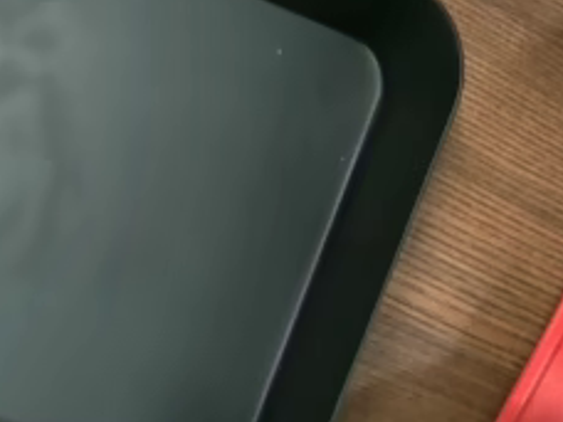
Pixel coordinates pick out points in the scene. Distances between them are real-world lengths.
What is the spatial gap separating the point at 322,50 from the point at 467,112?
0.169ft

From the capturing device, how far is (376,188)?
24.0 cm

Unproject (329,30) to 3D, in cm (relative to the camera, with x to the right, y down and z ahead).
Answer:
(1.4, -5.4, 25.0)

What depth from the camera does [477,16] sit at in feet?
0.854

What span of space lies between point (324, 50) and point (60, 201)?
0.092 metres

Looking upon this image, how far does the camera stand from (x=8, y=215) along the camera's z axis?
0.239 meters

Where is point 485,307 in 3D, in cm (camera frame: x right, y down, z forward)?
(6.8, 3.2, 26.8)

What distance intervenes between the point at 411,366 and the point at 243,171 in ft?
0.282

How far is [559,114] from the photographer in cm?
26.7

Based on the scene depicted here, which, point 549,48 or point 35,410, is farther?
point 549,48

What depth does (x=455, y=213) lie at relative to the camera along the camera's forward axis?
26.4 centimetres

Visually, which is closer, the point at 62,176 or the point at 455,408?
the point at 62,176

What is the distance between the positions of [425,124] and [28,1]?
4.69 inches

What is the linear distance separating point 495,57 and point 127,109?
11.7 cm

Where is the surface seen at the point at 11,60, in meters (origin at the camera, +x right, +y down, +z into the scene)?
(-0.079, -0.043, 0.236)

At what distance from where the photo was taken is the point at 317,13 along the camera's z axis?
245mm

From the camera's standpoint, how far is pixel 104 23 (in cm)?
23.9

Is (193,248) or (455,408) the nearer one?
(193,248)

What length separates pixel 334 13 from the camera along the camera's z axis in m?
0.243

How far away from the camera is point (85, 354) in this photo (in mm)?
245

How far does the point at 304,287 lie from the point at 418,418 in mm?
61
